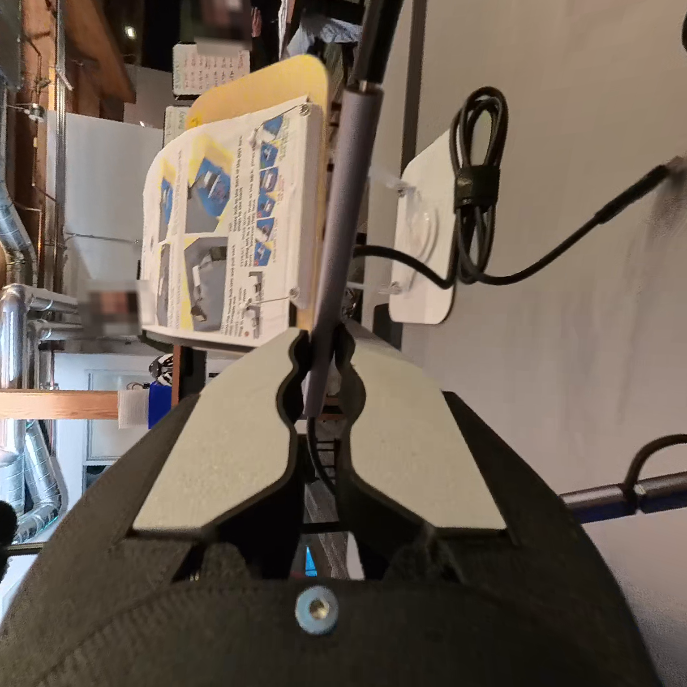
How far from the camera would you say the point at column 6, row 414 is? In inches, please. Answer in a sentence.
The distance from the camera to the point at column 6, row 414 is 89.1 in.
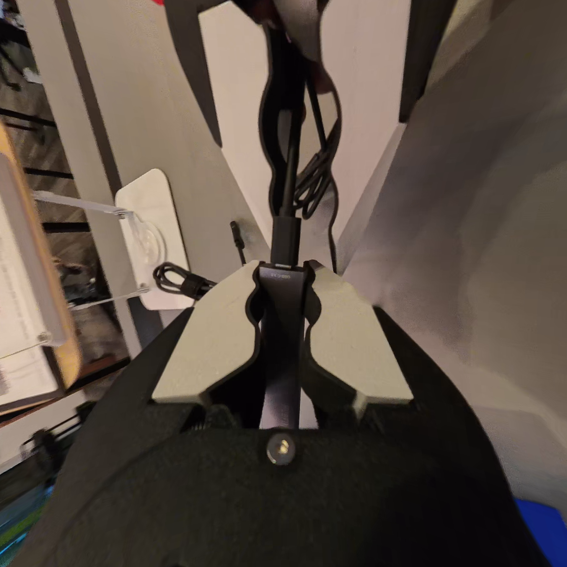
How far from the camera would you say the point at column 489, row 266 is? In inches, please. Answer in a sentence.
The distance from the camera to the point at column 489, row 266 is 7.3 in.
